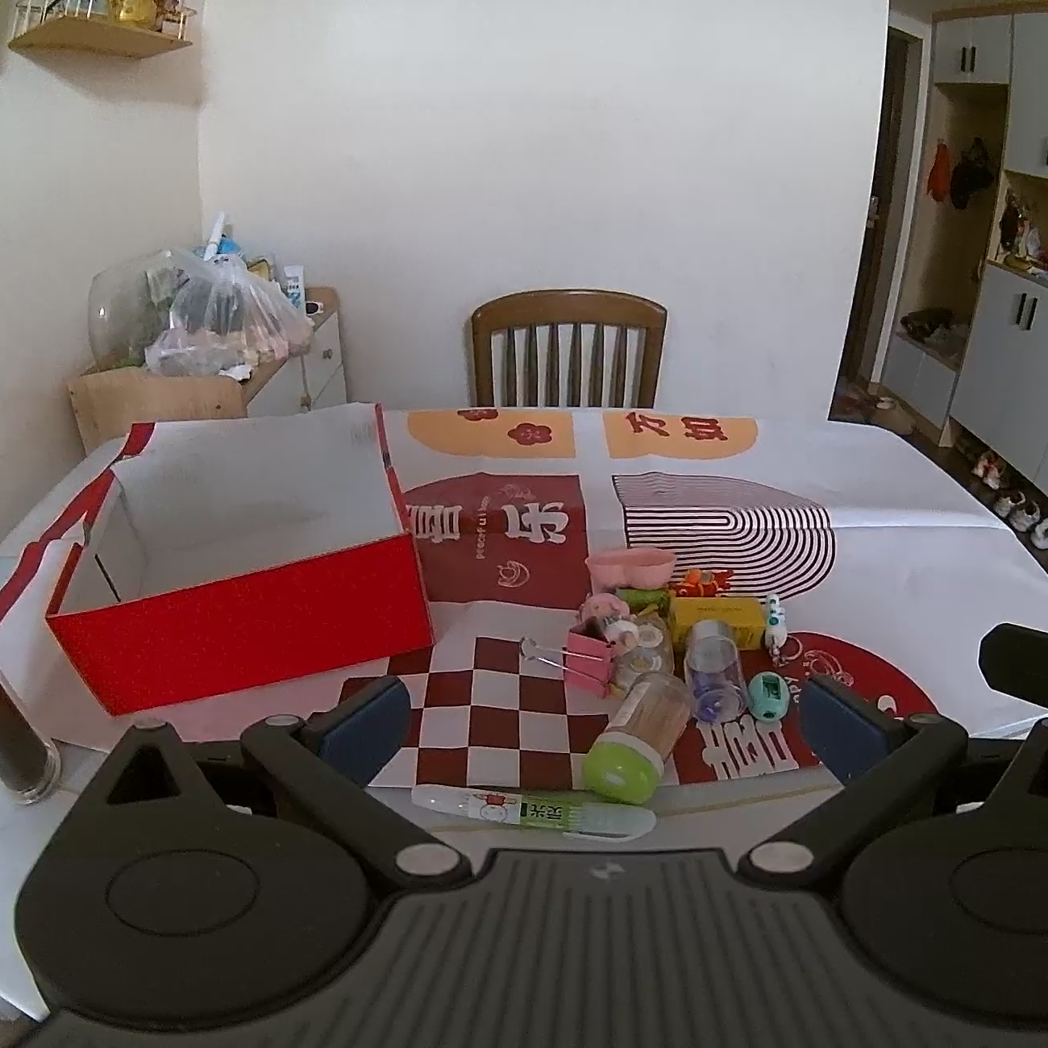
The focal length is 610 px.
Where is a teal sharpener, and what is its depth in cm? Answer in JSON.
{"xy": [767, 696], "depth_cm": 39.9}
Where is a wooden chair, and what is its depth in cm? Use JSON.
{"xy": [568, 347], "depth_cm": 137.5}
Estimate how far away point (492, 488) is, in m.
0.620
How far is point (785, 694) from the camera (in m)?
0.396
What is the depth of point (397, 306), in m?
1.254
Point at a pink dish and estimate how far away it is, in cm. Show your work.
Position in the image: (630, 567)
Edge pixels: (589, 573), (674, 566)
Apparent size = sqrt((674 - 589)^2 + (573 - 566)^2) = 85 px
True size ≈ 6.8 cm
Distance from the camera = focal length * true size / apparent size = 610 * 6.8 / 85 = 48.8 cm
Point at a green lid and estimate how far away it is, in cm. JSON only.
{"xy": [623, 775], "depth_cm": 32.1}
